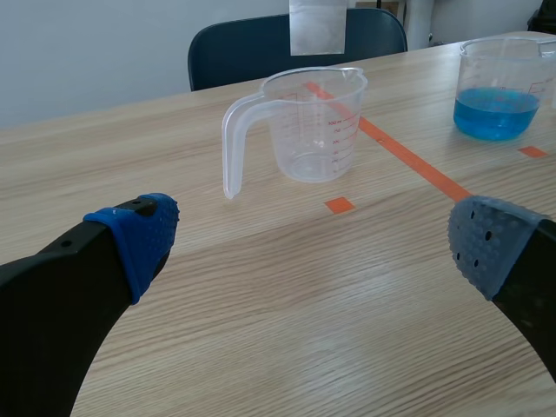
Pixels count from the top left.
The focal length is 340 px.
What's the distance to the point at (72, 163) from the camera position?
A: 162.3 inches B: 34.9 inches C: 16.2 inches D: 75.3 inches
Answer: C
I'm trying to tell which is farther from the camera, the point at (217, 140) or the point at (393, 206).
A: the point at (393, 206) B: the point at (217, 140)
Answer: B
Now find how far the point at (327, 140) is from the point at (393, 206).
A: 3.2 inches B: 1.5 inches
Answer: A
Depth comparison between the point at (80, 151) and the point at (327, 140): which is farther?
A: the point at (327, 140) B: the point at (80, 151)
Answer: B
what is distance of the point at (360, 182) to the camera
A: 6.6 inches B: 12.9 inches
Answer: B
Estimate depth: the point at (326, 134).
A: 20.9 inches B: 11.3 inches
Answer: B
What's the distance between the point at (80, 151) and the point at (217, 140)?
A: 10.7 inches B: 7.1 inches
Answer: B
